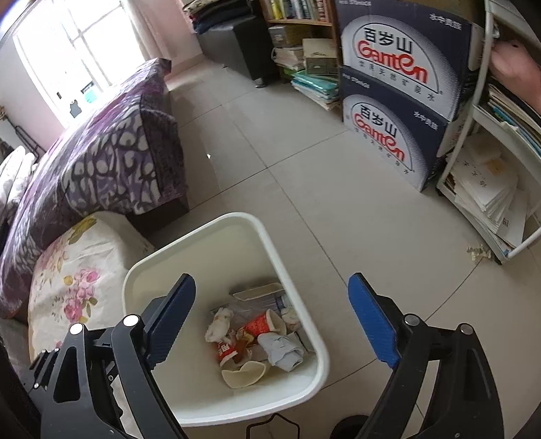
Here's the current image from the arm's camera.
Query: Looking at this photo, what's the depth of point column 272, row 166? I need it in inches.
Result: Close to 26.0 in.
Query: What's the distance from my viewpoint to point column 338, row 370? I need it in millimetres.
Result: Approximately 345 mm.
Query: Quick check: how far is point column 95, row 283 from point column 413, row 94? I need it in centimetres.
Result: ~73.6 cm
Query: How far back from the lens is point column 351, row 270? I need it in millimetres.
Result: The camera is 448 mm from point column 351, row 270.
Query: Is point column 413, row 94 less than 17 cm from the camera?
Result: No
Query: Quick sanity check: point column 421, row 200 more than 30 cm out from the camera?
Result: Yes
